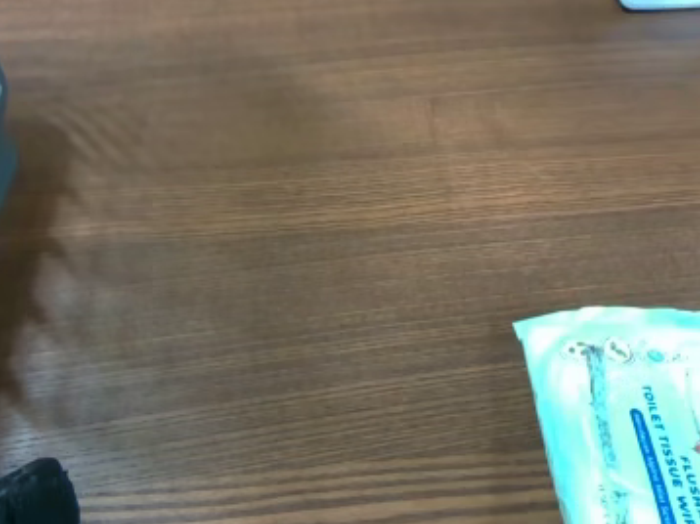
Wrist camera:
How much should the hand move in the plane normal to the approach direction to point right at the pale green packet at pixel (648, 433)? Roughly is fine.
It's 8 centimetres to the right and 7 centimetres down.

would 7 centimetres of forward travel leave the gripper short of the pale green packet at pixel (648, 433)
Yes.

